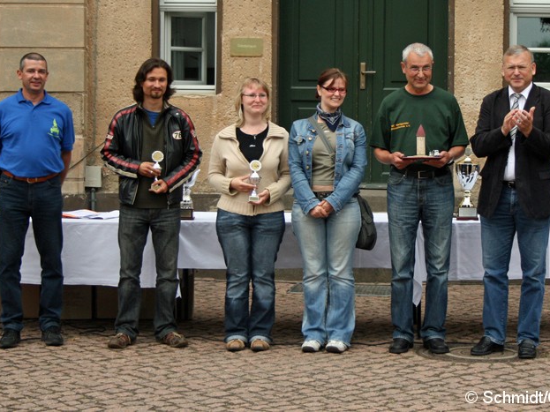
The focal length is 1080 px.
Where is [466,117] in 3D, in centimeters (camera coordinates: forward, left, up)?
(1131, -200, 92)

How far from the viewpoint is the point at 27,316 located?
27.2 feet

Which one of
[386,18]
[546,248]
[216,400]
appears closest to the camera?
[216,400]

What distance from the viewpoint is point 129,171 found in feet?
23.6

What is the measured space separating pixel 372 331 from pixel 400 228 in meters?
1.15

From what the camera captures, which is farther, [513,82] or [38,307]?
[38,307]

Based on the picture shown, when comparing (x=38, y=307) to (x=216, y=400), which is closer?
(x=216, y=400)

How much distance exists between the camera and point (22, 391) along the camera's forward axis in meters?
6.04

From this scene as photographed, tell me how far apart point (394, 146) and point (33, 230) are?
2.56m

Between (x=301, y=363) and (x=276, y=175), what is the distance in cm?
131

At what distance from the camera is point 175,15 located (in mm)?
11613

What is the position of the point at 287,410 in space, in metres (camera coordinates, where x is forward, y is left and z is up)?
(5.57, -0.06, -1.06)

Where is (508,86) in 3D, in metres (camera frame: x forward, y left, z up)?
(6.94, -1.50, 0.76)

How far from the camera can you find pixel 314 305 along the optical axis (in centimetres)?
715

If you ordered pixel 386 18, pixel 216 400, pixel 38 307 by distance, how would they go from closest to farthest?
pixel 216 400 < pixel 38 307 < pixel 386 18

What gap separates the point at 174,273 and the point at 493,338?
2172mm

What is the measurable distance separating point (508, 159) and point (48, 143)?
120 inches

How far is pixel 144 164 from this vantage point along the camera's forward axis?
717 centimetres

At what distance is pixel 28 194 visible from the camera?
286 inches

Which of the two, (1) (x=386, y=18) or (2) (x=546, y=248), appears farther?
(1) (x=386, y=18)

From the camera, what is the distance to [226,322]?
288 inches

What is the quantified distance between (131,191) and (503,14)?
555 cm

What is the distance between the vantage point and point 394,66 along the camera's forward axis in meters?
11.5
